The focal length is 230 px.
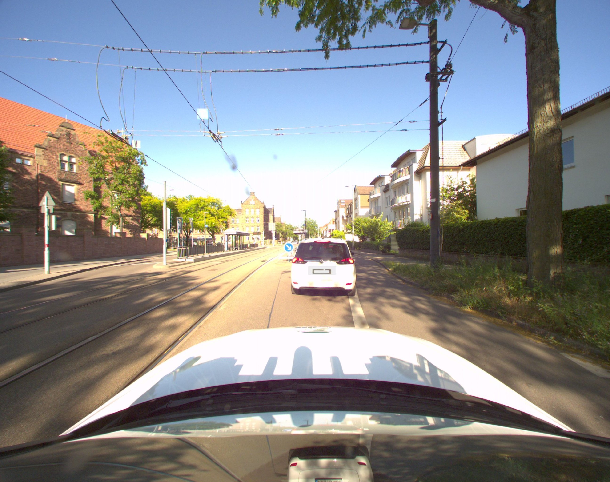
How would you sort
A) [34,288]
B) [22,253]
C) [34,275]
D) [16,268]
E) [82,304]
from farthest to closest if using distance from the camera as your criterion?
[22,253] → [16,268] → [34,275] → [34,288] → [82,304]

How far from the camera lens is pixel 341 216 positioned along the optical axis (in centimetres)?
6693

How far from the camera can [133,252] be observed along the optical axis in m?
27.1

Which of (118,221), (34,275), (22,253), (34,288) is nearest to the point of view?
(34,288)

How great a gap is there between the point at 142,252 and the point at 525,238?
116 feet

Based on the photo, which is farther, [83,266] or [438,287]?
[83,266]

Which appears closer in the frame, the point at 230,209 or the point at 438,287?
the point at 438,287

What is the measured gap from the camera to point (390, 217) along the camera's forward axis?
33.2m

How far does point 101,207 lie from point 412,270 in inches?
1544

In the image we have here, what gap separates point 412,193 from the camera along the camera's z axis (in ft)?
82.0

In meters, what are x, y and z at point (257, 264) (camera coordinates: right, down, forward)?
(-3.47, 1.66, 15.41)

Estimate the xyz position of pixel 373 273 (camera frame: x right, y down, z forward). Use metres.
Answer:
(3.02, 1.59, 10.79)

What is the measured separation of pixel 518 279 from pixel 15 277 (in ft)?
61.1

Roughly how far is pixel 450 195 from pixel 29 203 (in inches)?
1846

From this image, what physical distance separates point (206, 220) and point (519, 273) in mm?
54347

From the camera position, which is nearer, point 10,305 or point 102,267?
point 10,305

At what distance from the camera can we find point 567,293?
12.6 ft

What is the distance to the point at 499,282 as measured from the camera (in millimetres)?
5345

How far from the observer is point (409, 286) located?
7784mm

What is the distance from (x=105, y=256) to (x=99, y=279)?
16600 mm

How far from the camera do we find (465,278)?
5.68 meters

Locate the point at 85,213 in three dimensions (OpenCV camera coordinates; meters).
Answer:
(-31.38, -3.60, 32.04)

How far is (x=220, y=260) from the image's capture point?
65.5ft
